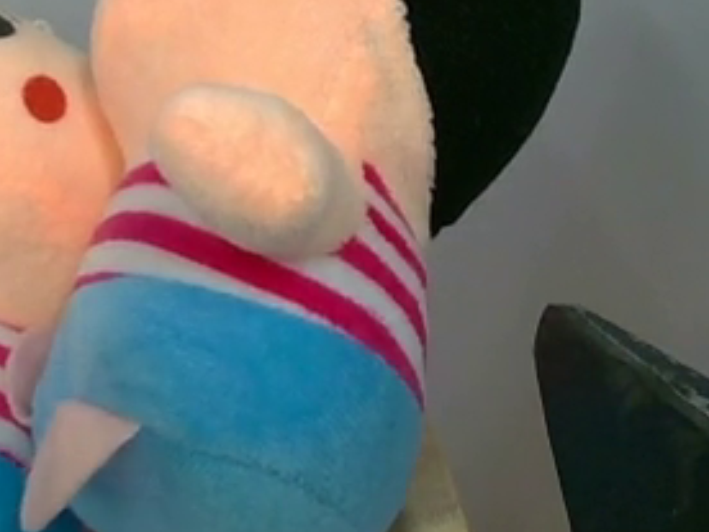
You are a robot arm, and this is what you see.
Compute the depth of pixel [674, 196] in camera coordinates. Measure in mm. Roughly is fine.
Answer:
311
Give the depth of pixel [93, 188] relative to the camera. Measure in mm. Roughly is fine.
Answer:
218
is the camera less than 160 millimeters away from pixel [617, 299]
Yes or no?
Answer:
No
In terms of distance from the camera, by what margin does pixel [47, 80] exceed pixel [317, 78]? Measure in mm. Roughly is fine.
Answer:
41
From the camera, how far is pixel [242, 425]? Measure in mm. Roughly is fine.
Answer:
167
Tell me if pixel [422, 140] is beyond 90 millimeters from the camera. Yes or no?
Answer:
Yes
